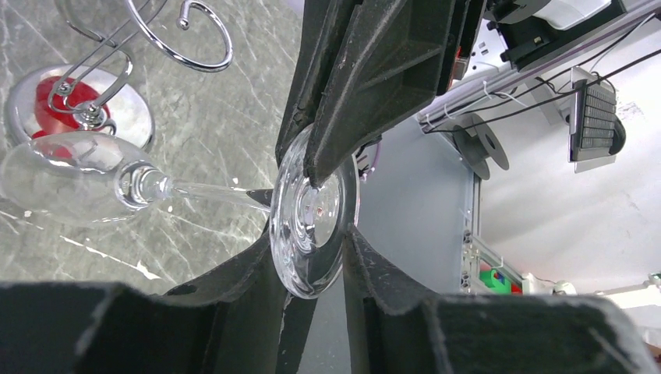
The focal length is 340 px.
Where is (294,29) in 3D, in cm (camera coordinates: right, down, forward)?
(-7.5, -33.9, 71.1)

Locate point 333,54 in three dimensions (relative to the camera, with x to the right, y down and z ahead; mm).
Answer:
(1, -47, 118)

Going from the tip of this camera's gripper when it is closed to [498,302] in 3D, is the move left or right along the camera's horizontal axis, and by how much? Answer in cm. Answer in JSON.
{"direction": "right", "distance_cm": 2.3}

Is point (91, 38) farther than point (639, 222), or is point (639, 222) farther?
point (639, 222)

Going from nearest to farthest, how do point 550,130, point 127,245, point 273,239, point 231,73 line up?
1. point 273,239
2. point 127,245
3. point 231,73
4. point 550,130

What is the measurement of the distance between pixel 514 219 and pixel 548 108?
82.1cm

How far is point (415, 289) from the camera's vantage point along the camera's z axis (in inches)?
3.06

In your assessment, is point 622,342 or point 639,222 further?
point 639,222

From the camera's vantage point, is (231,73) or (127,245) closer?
(127,245)

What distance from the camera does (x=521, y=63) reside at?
0.437m

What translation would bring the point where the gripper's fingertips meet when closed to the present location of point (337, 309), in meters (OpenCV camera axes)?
(0.019, 0.184, 0.413)

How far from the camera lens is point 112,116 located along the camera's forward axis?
41.5 cm

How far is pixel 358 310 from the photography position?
8.1cm

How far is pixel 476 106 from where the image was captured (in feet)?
2.676

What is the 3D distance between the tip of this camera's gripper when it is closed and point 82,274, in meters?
0.355

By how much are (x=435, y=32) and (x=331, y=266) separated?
104 mm

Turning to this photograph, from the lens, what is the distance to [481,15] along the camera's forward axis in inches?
5.68

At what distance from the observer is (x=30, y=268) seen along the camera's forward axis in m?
0.344

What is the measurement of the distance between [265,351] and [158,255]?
1.241ft

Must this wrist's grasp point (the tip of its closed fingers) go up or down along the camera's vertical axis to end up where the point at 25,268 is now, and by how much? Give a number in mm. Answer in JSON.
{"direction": "down", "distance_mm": 64}

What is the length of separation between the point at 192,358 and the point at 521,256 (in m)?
1.874

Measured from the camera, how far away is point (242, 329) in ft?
0.241

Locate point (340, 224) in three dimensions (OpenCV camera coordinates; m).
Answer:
(0.004, 0.015, 0.141)

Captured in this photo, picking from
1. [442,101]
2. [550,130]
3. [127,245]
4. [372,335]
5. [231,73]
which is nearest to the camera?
[372,335]

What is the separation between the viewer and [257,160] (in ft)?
1.820

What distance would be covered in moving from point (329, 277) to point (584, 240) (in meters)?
1.691

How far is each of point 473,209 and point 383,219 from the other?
386mm
